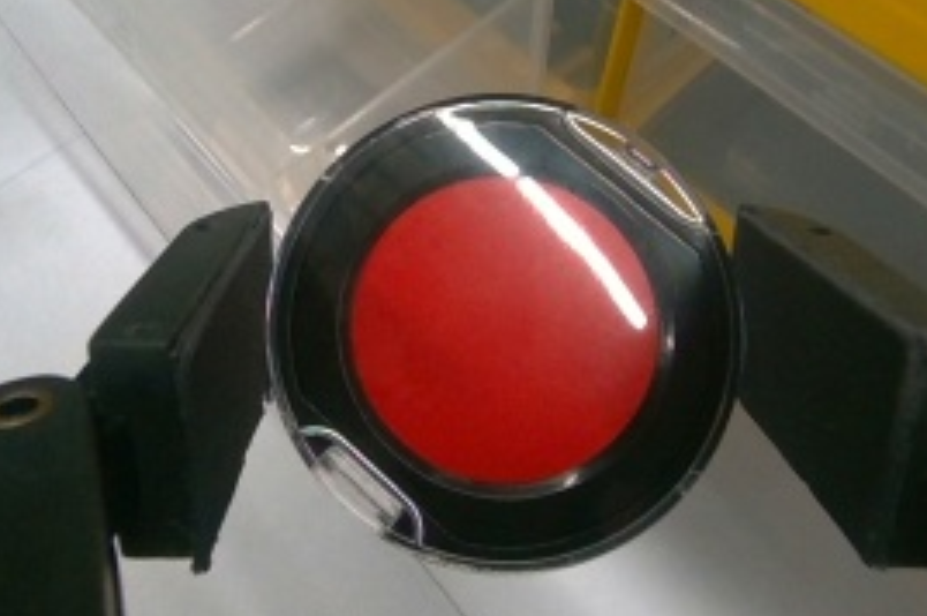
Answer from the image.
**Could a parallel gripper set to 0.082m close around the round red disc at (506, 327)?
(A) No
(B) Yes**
B

